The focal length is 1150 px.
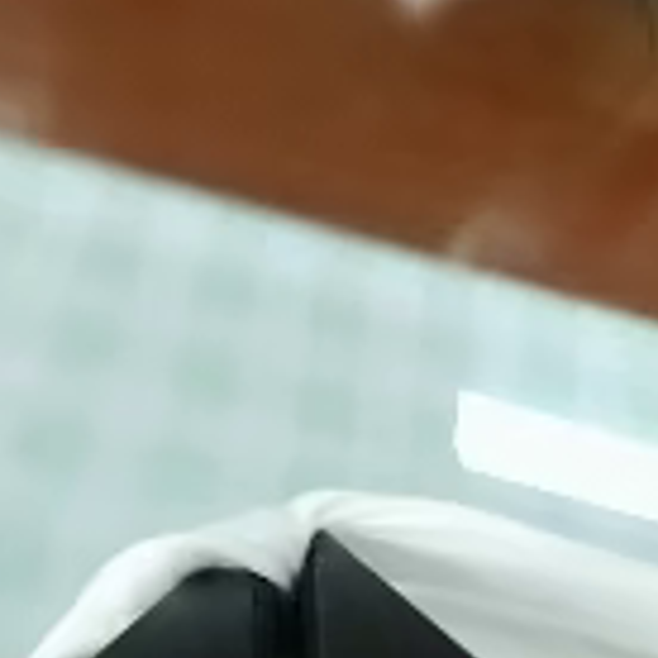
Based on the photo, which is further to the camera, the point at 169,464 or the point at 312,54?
the point at 312,54

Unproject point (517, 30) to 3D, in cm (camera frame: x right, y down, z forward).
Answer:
(16.2, -25.7, 100.8)

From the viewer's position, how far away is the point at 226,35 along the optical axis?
0.894 metres

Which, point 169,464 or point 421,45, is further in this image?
point 421,45

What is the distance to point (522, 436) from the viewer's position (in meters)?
0.737

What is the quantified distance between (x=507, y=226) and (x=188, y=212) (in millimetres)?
239

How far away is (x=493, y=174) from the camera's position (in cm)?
88.5

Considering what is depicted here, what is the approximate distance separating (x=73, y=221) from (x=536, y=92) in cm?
42.0

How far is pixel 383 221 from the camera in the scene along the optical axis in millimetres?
818

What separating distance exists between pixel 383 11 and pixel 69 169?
1.112ft

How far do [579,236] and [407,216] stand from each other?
0.138m

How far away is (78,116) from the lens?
0.796m

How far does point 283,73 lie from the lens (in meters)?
0.886

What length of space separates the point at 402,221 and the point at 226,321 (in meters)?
0.171

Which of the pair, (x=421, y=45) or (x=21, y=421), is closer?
(x=21, y=421)

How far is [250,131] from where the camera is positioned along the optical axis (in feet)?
2.746

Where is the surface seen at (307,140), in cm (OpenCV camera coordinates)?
(-1.6, -13.8, 84.8)

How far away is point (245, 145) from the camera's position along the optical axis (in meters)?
0.826

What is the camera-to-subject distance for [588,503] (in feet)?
2.351

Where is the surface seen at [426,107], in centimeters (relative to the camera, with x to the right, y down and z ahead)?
(7.6, -17.3, 91.0)

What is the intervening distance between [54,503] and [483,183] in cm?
42.5
